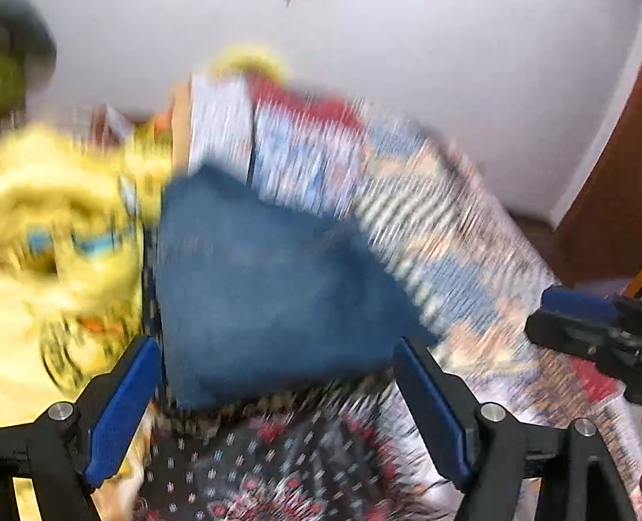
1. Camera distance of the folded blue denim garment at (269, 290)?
~30.3 centimetres
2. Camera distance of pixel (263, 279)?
~31.2 centimetres
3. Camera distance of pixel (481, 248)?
~61.9 centimetres
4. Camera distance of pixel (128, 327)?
~30.3 centimetres
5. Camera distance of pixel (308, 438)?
~29.0 centimetres
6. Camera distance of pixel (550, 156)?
~179.3 centimetres
